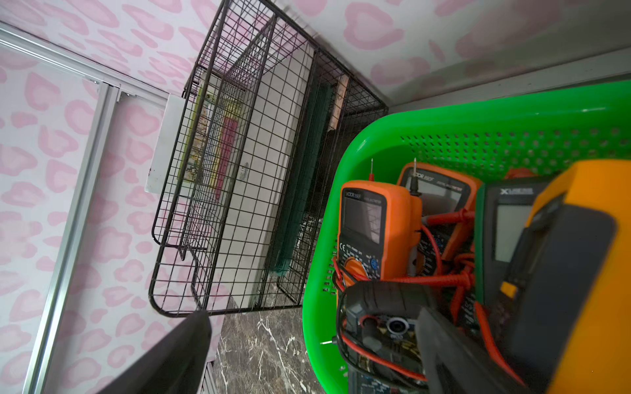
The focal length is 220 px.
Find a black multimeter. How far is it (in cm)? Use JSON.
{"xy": [507, 197], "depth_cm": 14.2}
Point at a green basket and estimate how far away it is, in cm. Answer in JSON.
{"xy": [540, 132], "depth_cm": 14.3}
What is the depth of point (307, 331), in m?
0.26
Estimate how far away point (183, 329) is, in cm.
8.1
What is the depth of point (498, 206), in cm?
14.5
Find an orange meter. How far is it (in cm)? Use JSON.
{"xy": [380, 211], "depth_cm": 18.8}
